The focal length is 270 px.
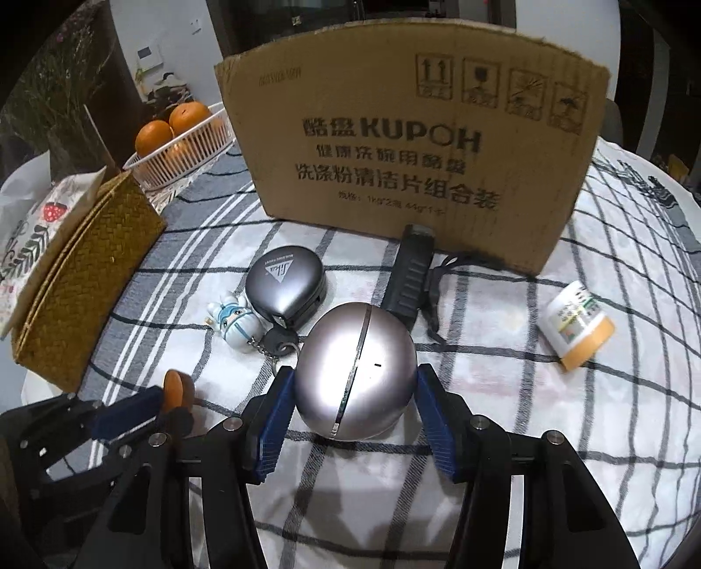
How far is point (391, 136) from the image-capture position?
0.404 ft

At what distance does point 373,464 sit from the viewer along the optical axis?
11.8cm

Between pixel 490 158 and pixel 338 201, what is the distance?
0.11 metres

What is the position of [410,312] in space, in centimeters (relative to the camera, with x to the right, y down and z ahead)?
(2.9, 0.6, 13.7)

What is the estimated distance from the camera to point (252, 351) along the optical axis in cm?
16.3

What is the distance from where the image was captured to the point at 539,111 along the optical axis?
0.247 ft

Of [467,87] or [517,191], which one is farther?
[517,191]

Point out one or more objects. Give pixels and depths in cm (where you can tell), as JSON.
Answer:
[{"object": "triangle logo", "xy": [280, 271], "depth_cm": 16.2}, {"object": "woven tan wicker basket", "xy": [88, 272]}, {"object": "small white-and-blue astronaut figure keychain", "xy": [235, 324], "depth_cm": 14.6}, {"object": "orange cap", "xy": [589, 343]}, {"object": "strap", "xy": [433, 293], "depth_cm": 15.5}]

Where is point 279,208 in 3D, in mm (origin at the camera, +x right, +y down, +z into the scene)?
(-63, -78, 213)

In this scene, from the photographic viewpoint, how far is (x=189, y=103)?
298mm

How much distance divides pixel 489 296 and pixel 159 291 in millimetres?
280

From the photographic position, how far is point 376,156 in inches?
5.41

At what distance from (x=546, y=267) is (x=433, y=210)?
10.1cm

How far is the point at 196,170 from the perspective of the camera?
37.0 cm

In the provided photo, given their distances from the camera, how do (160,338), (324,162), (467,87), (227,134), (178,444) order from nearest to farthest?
(178,444) → (467,87) → (324,162) → (160,338) → (227,134)

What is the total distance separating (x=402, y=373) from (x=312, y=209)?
5.87 inches

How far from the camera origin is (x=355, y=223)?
19.4 cm

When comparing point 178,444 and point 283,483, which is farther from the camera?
point 283,483
